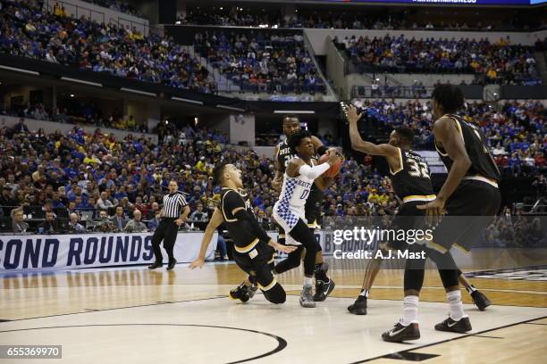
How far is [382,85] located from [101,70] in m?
18.0

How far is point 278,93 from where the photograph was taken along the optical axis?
132ft

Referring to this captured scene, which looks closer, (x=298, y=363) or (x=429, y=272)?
(x=298, y=363)

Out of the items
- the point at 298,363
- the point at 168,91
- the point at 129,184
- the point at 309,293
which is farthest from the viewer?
the point at 168,91

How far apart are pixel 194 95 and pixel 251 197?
11761 mm

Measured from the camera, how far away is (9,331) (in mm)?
6590

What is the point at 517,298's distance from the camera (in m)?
8.84

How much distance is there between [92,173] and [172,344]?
1766 centimetres

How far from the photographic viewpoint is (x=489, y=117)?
38.8 m

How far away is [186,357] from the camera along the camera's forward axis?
5137 mm

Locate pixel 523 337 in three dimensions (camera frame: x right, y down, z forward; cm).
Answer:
(212, 132, 574)

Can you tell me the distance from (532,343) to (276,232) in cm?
1660

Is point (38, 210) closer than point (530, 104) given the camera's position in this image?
Yes

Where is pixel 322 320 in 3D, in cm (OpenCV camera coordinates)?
(51, 145, 707)

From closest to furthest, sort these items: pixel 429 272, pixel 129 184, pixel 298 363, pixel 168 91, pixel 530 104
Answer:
pixel 298 363 → pixel 429 272 → pixel 129 184 → pixel 168 91 → pixel 530 104

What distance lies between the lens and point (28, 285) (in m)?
11.8

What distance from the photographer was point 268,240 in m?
8.05

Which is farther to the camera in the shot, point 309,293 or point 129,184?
point 129,184

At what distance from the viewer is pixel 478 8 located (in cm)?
5206

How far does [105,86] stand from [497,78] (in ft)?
80.4

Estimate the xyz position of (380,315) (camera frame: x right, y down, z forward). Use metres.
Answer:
(1.18, 1.47, 7.45)

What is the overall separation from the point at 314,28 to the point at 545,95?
51.4 ft

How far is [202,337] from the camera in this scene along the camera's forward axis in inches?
238
